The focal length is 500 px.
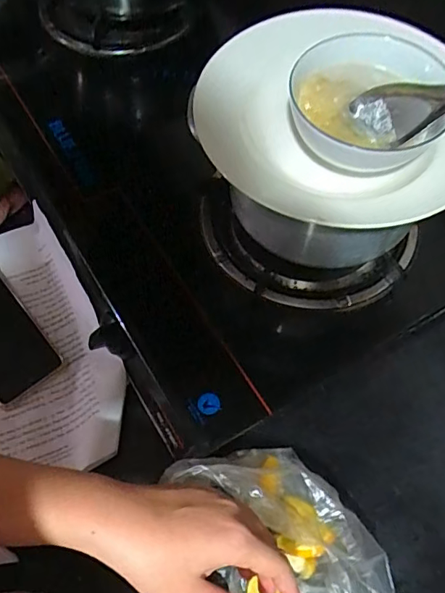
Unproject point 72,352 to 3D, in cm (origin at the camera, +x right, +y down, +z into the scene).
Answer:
(-15.5, 5.8, 51.0)

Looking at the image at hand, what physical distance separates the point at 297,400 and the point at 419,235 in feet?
0.642

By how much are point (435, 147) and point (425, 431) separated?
271 mm

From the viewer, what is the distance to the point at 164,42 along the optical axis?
620mm

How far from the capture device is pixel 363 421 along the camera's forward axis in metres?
0.505

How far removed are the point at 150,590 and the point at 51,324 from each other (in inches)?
12.43

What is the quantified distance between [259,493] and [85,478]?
0.423 feet

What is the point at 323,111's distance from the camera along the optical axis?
0.375m

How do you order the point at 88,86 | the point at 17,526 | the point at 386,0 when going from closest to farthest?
1. the point at 17,526
2. the point at 386,0
3. the point at 88,86

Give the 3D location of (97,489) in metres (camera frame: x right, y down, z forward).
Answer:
(-0.079, 0.122, 0.307)

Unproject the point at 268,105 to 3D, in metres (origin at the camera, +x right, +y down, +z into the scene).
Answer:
(0.034, -0.146, 0.400)

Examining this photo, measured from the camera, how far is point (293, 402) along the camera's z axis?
0.503m

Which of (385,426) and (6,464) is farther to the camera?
(385,426)

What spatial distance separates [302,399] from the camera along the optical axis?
1.661ft

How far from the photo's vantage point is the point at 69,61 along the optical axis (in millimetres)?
690

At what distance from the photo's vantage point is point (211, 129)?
15.39 inches

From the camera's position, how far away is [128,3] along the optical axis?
1.915ft

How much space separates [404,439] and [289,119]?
319mm

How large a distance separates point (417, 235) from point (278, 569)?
32.3 cm

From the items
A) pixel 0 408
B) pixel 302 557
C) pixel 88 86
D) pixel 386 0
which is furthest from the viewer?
pixel 88 86

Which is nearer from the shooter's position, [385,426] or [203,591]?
[203,591]

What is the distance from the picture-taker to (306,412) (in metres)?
0.503
